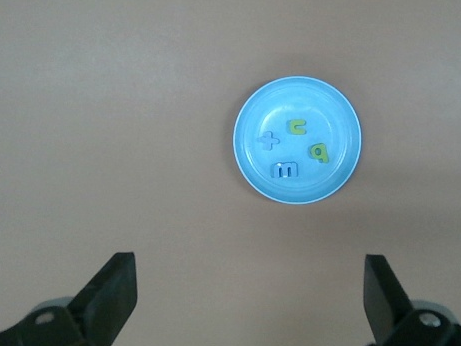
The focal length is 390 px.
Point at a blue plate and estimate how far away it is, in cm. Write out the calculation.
Location: (331, 101)
Edges: (233, 140), (361, 140)
Span in pixels = 361 - 233 = 128 px
Real span: about 20.0 cm
Distance from the camera = focal length * real span / span in pixels = 390 * 20.0 / 128 = 60.9 cm
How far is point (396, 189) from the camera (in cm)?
64.0
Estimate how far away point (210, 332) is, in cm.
63.5
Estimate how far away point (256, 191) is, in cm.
62.7
